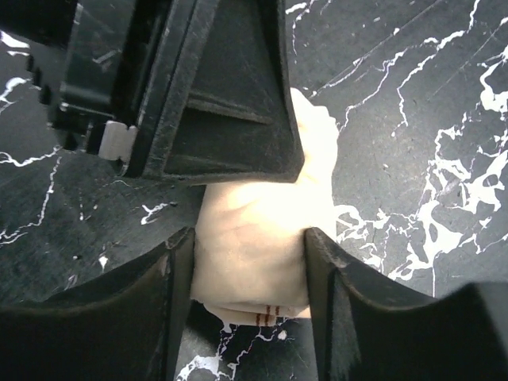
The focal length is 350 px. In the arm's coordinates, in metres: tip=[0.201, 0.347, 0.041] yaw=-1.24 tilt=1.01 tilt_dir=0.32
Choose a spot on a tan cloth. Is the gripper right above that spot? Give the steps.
Tan cloth: pixel (258, 214)
Where the gripper would land: (249, 234)
Gap right in the picture: about 0.005 m
Gap up in the picture: about 0.008 m
Picture right, in the arm's axes = (cos(yaw), sin(yaw)) = (cos(-1.24), sin(-1.24)) = (0.325, -0.946)
Picture up, in the arm's axes = (-sin(yaw), cos(yaw)) = (0.946, 0.325)
Move = gap right * picture right + gap up * picture up = 0.005 * (0.325, -0.946) + 0.008 * (0.946, 0.325) = (0.009, -0.002) m
Target = tip + move = (0.201, 0.347) + (0.009, -0.002) = (0.210, 0.345) m
Distance to move = sqrt(0.009^2 + (-0.002)^2) = 0.009 m
Lined up (within 0.02 m)? 0.009 < 0.02, so yes
